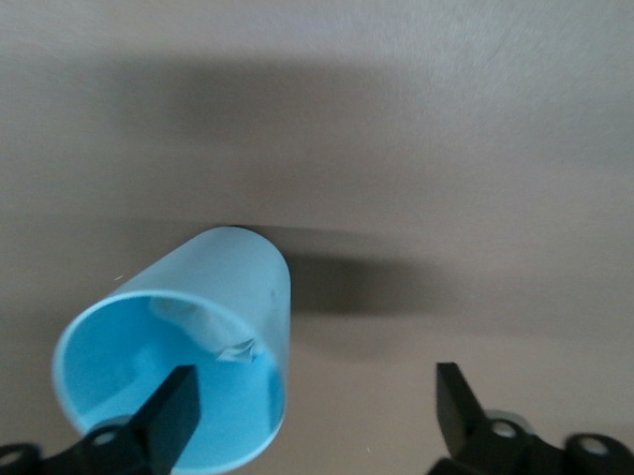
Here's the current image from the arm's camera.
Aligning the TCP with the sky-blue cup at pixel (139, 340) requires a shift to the left.
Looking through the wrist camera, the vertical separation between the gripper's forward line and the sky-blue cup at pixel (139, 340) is 0.6 cm up.
